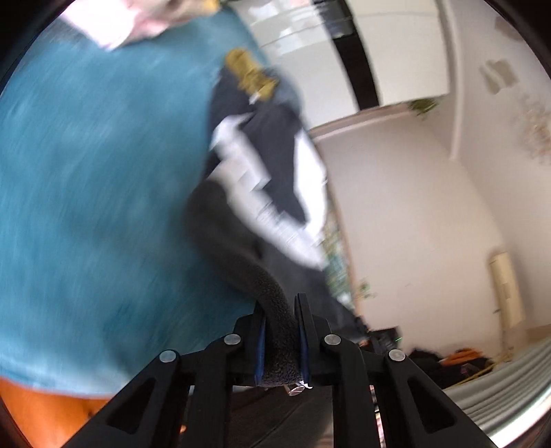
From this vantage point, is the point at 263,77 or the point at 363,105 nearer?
the point at 263,77

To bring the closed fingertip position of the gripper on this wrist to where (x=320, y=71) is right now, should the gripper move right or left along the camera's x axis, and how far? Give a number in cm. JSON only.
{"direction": "right", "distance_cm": 39.2}

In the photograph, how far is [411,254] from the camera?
207.7 cm

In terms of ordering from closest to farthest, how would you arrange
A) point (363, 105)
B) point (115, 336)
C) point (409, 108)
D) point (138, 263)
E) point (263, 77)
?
point (115, 336), point (138, 263), point (263, 77), point (363, 105), point (409, 108)

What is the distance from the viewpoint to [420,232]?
6.863 feet

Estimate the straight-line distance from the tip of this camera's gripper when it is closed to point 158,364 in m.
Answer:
0.084

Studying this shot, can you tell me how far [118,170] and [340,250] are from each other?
112.2 cm

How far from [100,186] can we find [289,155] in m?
0.301

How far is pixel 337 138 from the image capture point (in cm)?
320.9

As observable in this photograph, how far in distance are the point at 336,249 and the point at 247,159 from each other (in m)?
0.832

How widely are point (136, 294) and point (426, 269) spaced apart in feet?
8.356

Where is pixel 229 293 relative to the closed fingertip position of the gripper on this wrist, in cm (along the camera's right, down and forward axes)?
(-5.0, 1.9, 8.9)

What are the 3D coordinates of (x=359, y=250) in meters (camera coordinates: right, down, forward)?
(0.970, 0.100, 2.394)

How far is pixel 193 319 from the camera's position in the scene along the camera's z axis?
16.6cm

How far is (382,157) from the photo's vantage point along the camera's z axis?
2677 mm

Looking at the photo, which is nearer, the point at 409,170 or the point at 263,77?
the point at 263,77

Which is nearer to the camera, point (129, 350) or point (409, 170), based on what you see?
point (129, 350)

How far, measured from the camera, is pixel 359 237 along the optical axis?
2449 millimetres

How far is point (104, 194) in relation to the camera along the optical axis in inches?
4.59

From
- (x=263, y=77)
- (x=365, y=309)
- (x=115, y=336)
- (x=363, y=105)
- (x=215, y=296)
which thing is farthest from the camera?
(x=365, y=309)

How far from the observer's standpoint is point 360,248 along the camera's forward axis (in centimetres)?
239.7

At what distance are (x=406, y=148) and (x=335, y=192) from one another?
135.9cm

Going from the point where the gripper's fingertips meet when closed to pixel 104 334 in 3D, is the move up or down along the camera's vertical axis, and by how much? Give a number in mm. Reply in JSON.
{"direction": "down", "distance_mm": 24}

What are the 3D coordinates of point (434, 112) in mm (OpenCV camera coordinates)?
(2335, -1924, 2077)

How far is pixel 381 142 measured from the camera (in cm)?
277.4

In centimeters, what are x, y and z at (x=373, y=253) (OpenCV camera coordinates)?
(112.1, 12.6, 230.1)

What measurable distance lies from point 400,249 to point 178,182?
2483 millimetres
